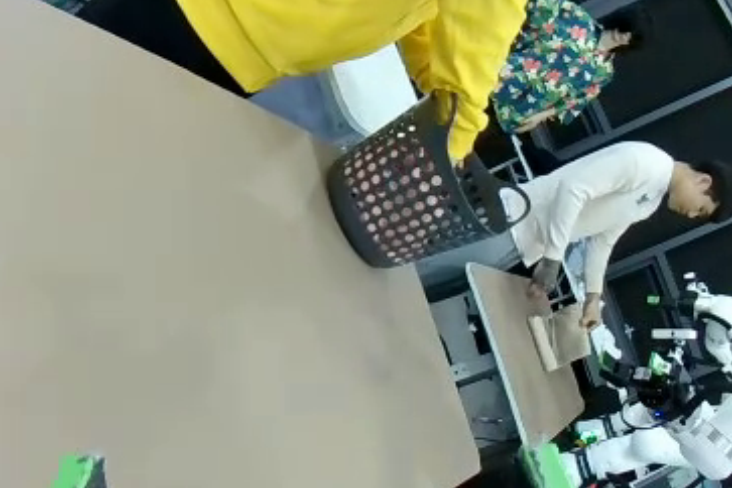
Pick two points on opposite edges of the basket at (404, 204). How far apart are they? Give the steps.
Real size ≈ 20.6 cm
Edges: (378, 132), (456, 247)
Apparent size = sqrt((456 - 378)^2 + (247 - 132)^2) = 139 px
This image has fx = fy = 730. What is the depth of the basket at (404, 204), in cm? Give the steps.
Depth = focal length * real size / apparent size = 730 * 20.6 / 139 = 108.2 cm
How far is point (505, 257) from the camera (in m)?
2.46
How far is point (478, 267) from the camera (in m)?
2.12
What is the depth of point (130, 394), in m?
0.57
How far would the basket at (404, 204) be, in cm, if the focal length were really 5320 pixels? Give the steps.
Depth = focal length * real size / apparent size = 5320 * 20.6 / 139 = 788.4 cm
